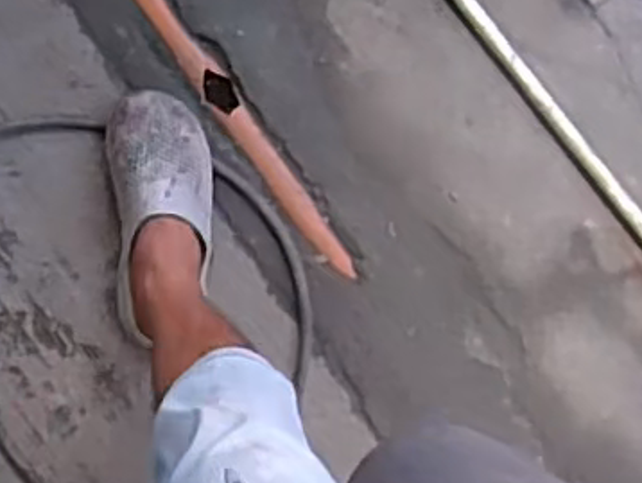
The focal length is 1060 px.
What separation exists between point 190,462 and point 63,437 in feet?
1.59

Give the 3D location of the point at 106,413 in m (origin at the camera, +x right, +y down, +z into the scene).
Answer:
(-0.247, 0.197, 1.211)

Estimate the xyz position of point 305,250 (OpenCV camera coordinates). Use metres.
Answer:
(-0.020, 0.009, 1.256)

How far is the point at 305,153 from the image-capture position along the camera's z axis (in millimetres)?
1257

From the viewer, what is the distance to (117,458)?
1.21 meters

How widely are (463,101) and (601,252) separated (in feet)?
0.83

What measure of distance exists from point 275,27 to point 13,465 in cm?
59.0

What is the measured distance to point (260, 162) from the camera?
1.25m

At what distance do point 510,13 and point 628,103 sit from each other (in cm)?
19.2

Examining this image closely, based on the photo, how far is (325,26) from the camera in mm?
1271

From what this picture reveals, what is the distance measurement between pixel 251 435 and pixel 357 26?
2.124 ft

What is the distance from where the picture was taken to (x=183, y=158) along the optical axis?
3.841 ft

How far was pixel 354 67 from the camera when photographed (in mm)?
1270

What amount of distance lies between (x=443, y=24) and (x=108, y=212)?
469 millimetres

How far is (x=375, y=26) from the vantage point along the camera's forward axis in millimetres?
1289

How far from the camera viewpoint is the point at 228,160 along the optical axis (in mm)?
1242

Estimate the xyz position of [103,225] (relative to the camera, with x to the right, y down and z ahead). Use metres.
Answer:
(-0.251, -0.018, 1.201)

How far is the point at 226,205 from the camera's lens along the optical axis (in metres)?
1.25
